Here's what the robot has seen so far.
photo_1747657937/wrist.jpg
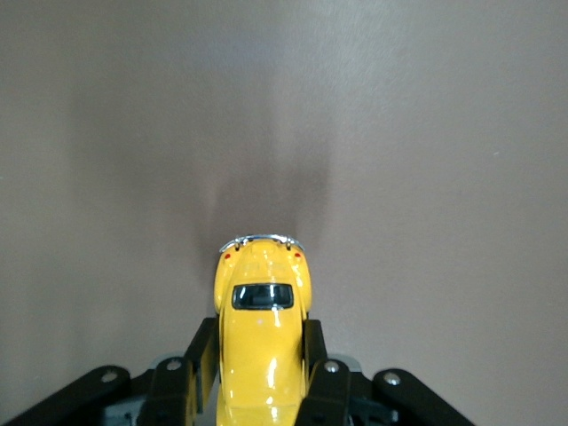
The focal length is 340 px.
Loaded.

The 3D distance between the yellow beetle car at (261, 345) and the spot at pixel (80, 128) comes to 150 millimetres.
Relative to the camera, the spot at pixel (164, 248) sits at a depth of 195 millimetres.
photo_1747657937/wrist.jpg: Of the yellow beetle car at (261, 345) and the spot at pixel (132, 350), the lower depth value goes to the yellow beetle car at (261, 345).
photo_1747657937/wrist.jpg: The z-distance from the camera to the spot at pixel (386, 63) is 193 millimetres.
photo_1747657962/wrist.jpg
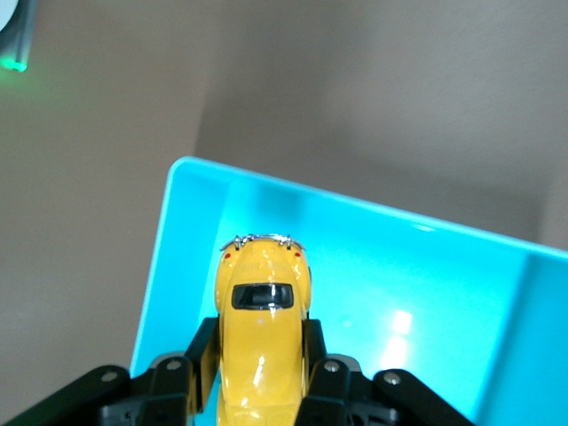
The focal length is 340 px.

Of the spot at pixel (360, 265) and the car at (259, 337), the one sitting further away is the spot at pixel (360, 265).
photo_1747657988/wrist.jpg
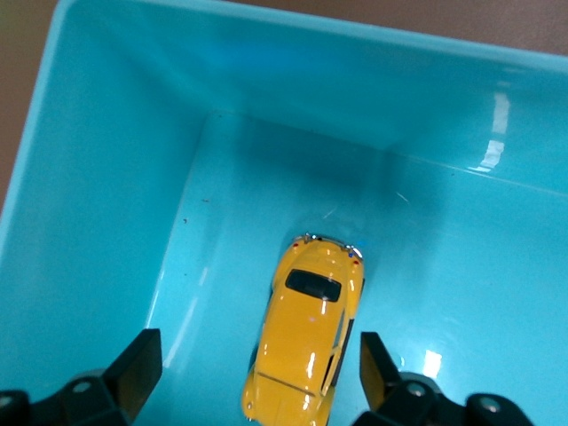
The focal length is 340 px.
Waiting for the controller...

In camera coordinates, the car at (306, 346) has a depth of 165 millimetres.
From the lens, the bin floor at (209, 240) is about 211 millimetres away.
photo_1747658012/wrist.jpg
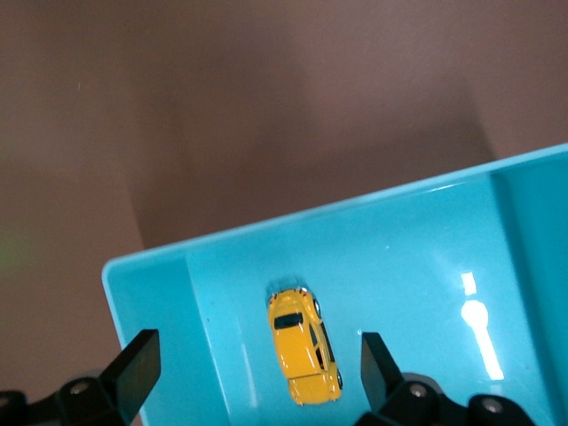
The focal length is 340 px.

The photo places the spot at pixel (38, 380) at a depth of 407 millimetres.
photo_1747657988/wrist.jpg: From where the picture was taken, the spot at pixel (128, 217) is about 180 millimetres away.
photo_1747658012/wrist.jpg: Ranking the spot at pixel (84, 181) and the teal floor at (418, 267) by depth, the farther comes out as the spot at pixel (84, 181).
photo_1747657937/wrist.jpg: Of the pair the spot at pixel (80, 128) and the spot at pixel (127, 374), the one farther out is the spot at pixel (80, 128).
